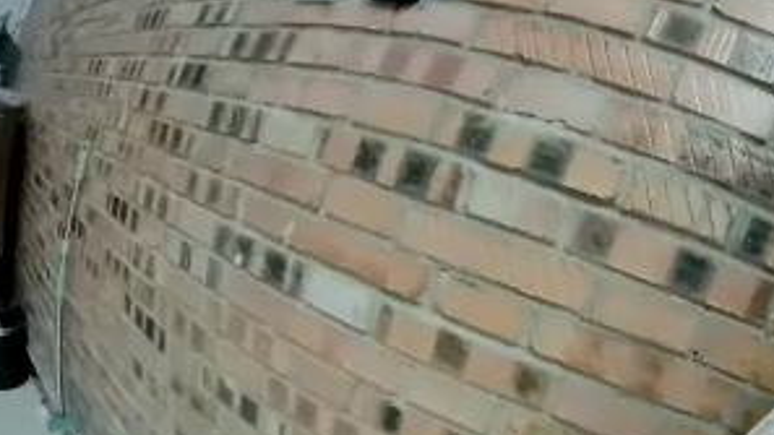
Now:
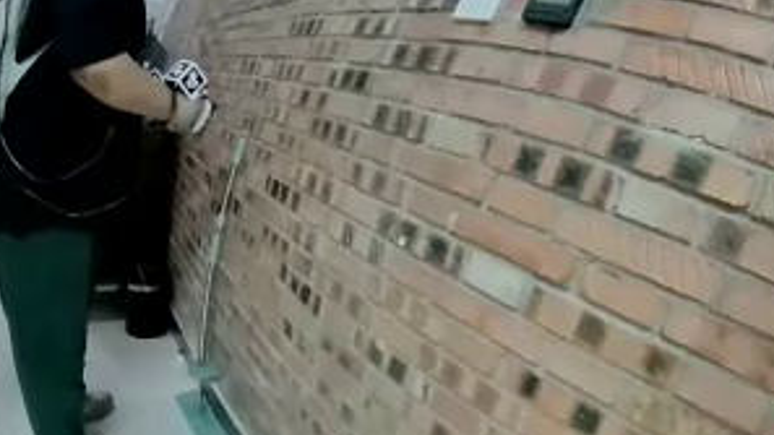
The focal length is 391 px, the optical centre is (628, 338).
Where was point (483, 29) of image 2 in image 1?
[325, 10]
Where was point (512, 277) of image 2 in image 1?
[357, 294]
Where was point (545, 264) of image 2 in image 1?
[392, 276]
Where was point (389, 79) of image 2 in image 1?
[226, 72]
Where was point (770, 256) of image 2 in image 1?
[643, 253]
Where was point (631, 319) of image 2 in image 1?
[495, 334]
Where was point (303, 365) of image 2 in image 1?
[157, 410]
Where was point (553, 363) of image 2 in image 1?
[414, 390]
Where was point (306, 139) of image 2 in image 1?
[143, 146]
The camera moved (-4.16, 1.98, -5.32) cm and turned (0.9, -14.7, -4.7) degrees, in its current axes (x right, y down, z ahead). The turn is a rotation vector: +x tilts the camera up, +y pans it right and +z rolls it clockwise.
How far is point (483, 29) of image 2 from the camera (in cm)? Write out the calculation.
In image 1: (325, 10)
Lens distortion: too large to triangulate
Depth: about 52.0 cm
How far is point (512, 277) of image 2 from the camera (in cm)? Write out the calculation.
In image 1: (357, 294)
Lens distortion: too large to triangulate
Depth: about 55.6 cm
